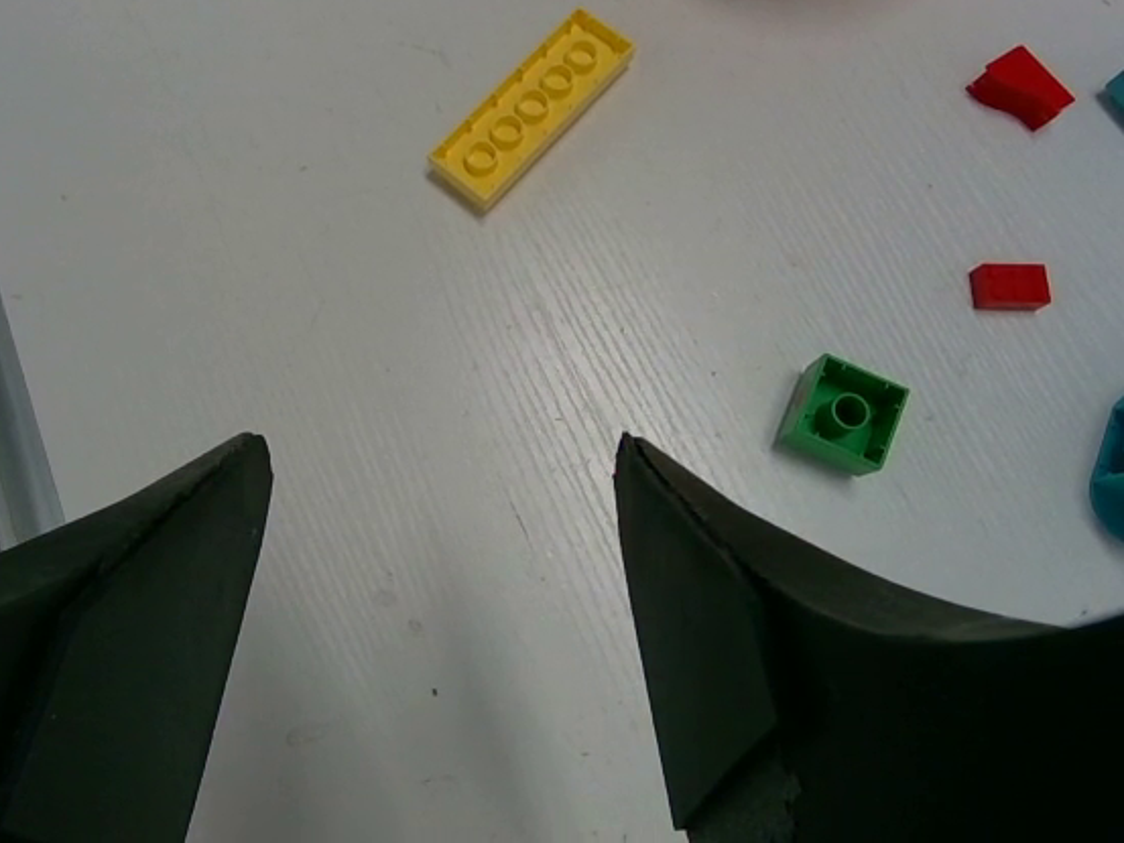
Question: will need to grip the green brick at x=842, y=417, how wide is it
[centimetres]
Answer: 3.6

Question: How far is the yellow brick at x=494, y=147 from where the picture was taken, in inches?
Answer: 12.7

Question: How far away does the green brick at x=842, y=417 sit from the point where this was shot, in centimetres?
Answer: 28.7

